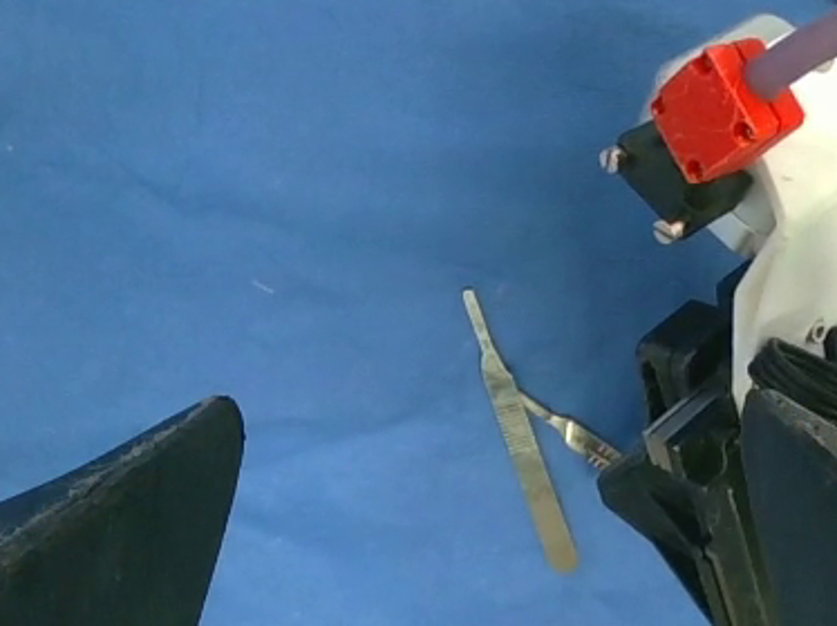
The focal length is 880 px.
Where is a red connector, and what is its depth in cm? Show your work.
Position in the image: (717, 126)
Edge pixels: (693, 60), (754, 160)
Span in the image = √((754 − 693)² + (160 − 60)²) = 117 px
Real span ≈ 2.1 cm
Depth = focal length × real span / span in the image = 880 × 2.1 / 117 = 15.8 cm
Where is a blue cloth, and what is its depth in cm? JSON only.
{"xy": [236, 41], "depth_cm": 24.0}
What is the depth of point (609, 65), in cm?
26.1
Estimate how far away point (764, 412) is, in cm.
13.4
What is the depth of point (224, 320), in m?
0.268
